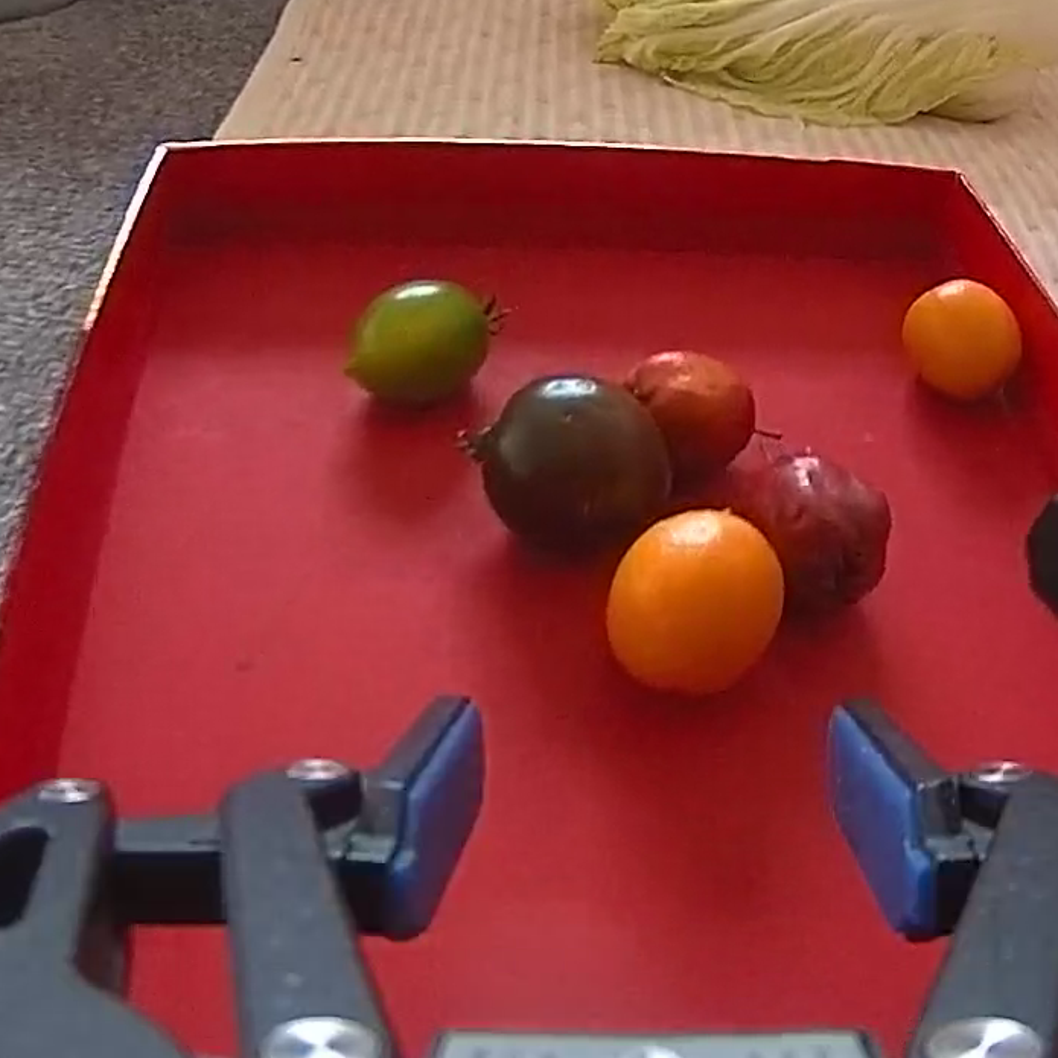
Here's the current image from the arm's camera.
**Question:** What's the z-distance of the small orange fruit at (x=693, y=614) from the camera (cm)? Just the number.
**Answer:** 20.6

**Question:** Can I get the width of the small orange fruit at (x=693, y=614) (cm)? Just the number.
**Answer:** 3.3

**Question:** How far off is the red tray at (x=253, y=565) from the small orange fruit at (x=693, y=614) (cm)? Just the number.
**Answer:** 9.5

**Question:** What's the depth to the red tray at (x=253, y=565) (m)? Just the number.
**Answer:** 0.229

